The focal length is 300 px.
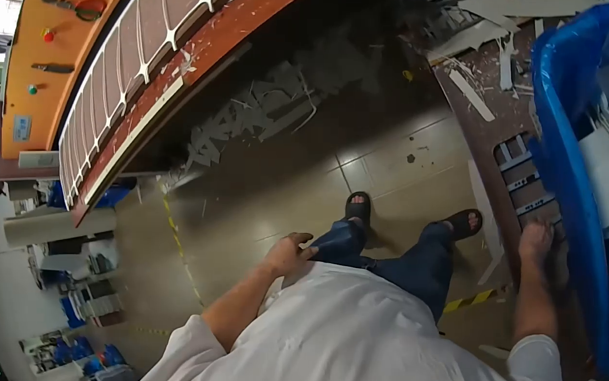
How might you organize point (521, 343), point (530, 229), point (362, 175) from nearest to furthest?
point (521, 343)
point (530, 229)
point (362, 175)

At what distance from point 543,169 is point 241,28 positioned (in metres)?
0.698

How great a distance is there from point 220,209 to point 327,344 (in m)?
1.845

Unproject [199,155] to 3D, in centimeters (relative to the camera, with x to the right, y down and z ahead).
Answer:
(-75.1, -23.8, 202.9)

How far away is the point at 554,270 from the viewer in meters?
0.531

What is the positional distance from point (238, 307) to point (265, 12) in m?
0.496

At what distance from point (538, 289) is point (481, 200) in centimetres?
85.4

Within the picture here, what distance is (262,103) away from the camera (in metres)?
1.646

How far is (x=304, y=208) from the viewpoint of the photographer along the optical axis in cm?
165.2

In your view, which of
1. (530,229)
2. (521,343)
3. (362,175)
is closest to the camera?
(521,343)

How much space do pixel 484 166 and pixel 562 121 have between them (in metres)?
0.371

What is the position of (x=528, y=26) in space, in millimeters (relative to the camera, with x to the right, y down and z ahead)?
(603, -437, 541)

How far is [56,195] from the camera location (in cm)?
159.3

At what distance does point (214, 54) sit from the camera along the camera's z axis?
1.693 feet

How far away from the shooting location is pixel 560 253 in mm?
566

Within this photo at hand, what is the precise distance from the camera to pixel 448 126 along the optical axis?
45.40 inches

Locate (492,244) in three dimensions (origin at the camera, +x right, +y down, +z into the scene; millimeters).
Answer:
(804, 251, 1086)

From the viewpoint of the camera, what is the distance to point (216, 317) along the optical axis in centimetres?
40.9

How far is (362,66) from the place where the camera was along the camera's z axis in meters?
1.285

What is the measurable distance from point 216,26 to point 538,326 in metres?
0.782

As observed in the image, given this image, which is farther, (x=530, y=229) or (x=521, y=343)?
(x=530, y=229)

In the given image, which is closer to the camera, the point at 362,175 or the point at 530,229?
the point at 530,229
